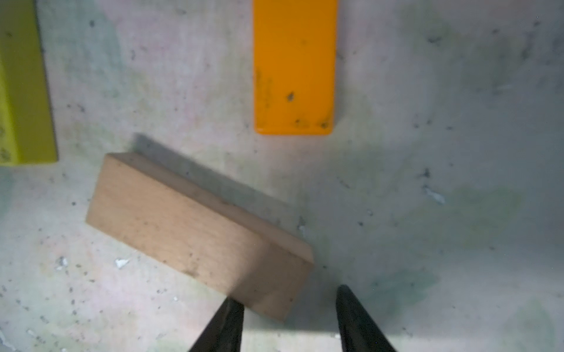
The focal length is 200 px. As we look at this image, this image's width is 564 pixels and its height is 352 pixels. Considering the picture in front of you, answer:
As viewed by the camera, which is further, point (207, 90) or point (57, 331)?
point (57, 331)

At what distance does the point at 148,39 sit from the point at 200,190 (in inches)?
2.47

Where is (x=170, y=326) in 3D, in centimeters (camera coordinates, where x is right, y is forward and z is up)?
(-6.0, 10.5, -7.1)

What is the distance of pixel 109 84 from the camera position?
86 mm

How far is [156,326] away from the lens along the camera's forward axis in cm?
10.5

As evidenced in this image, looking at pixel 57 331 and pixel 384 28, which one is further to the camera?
pixel 57 331

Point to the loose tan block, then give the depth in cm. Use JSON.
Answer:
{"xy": [195, 225], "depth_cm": 7.7}

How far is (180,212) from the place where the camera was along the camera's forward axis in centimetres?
7.7

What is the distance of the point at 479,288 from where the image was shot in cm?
9.3

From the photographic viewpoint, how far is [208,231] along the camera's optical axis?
0.078 metres

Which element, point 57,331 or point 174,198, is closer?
point 174,198

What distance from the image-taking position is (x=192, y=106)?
8.6cm

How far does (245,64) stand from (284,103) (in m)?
0.028

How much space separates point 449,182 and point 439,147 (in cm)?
1.6

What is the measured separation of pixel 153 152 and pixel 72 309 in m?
0.095

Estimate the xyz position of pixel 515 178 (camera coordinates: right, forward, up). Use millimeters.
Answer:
(99, 85, 2)

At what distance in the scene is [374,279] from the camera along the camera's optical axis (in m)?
0.095

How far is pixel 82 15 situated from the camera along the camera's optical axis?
3.24 inches
